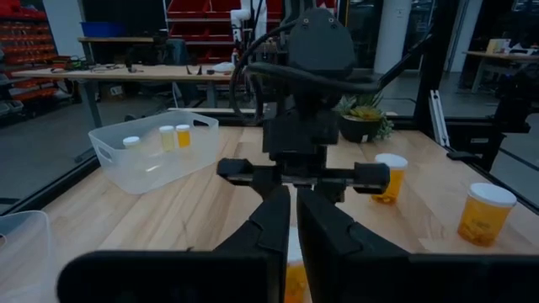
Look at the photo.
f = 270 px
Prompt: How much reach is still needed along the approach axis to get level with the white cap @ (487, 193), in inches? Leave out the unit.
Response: 7.6

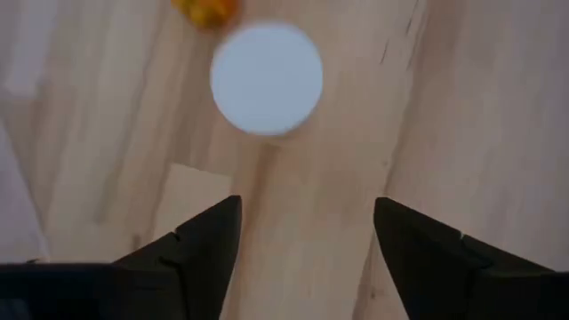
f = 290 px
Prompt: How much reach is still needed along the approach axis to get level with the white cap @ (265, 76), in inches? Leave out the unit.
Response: 0.8

